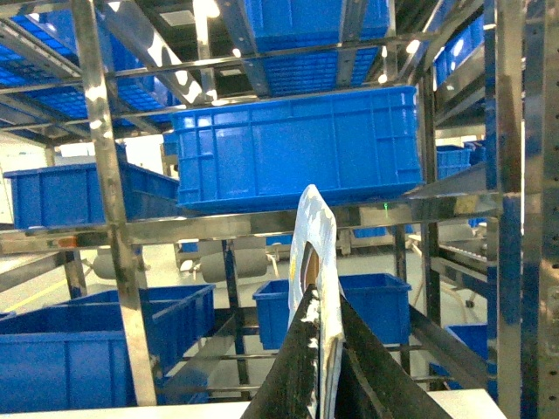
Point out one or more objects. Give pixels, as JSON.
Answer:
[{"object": "flower gift bag", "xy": [312, 236]}]

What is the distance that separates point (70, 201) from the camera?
922mm

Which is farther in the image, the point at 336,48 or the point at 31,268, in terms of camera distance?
the point at 31,268

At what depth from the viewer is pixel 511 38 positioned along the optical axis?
52.3 centimetres

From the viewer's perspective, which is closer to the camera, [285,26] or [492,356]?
[492,356]

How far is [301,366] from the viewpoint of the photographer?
6.8cm

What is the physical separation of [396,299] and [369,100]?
66.2cm

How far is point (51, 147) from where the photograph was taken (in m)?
1.308

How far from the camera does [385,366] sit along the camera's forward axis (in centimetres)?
6.8

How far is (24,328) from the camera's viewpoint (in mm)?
1007

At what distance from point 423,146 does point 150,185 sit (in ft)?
2.829

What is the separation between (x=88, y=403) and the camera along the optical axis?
2.403 ft

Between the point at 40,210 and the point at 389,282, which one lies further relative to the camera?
the point at 389,282

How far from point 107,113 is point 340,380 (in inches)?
24.31

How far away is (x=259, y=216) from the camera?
570 millimetres

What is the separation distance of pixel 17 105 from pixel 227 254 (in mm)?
771

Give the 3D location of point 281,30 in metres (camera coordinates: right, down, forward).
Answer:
(-0.014, -0.426, 0.795)

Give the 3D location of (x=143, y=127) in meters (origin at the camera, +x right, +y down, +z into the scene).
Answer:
(-0.491, -0.308, 1.200)
